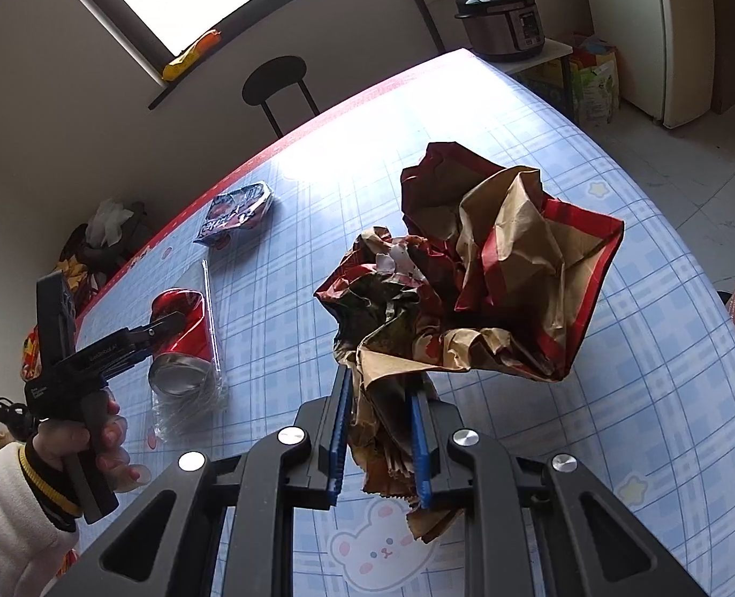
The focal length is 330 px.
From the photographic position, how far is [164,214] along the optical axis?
1235 mm

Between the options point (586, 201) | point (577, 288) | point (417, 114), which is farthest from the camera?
point (417, 114)

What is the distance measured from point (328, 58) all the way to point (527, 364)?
1281 mm

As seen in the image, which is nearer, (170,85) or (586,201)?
(586,201)

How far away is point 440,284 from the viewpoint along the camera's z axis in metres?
0.13

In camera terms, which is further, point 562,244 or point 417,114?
point 417,114

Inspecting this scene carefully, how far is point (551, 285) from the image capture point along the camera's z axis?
106 mm

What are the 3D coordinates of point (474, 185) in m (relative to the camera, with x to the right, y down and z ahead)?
(0.050, -0.053, 0.143)

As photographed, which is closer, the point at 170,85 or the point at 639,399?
the point at 639,399

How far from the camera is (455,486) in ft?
0.21

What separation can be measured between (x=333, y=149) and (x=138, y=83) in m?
1.10

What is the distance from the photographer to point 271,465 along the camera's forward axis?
6.7cm

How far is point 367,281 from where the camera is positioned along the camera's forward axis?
141 millimetres

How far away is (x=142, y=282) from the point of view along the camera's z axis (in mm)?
486

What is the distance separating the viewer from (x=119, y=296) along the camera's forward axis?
1.741 ft

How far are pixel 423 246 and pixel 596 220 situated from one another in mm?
72

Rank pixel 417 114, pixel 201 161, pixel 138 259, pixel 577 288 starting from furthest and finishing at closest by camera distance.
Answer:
pixel 201 161, pixel 138 259, pixel 417 114, pixel 577 288

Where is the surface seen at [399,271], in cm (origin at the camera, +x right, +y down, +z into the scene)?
(1.3, -1.1, 13.9)

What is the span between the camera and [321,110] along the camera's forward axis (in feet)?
3.79

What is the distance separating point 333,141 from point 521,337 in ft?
1.14

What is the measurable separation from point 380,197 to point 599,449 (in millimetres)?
250

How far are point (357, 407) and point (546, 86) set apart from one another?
1.50m

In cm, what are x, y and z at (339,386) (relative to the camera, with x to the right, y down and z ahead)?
(-0.9, 2.9, 10.5)
